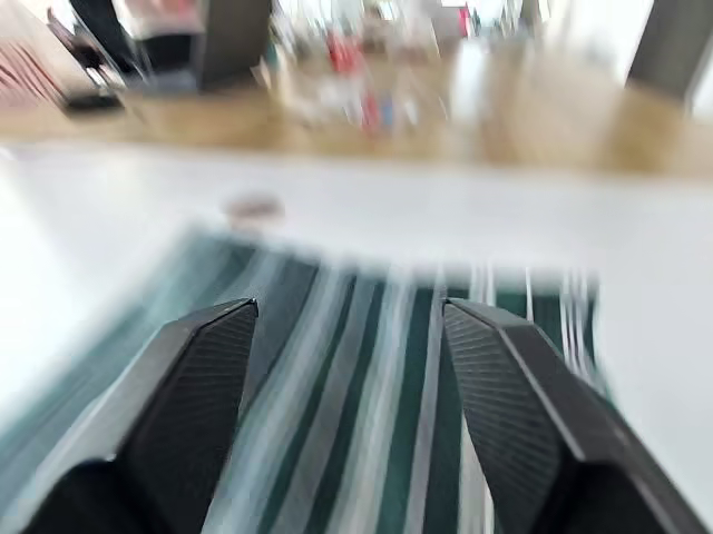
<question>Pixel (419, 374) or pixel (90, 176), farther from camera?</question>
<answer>pixel (90, 176)</answer>
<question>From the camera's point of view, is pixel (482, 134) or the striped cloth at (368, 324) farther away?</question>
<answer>pixel (482, 134)</answer>
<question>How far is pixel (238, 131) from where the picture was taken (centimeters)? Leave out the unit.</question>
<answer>46.9</answer>
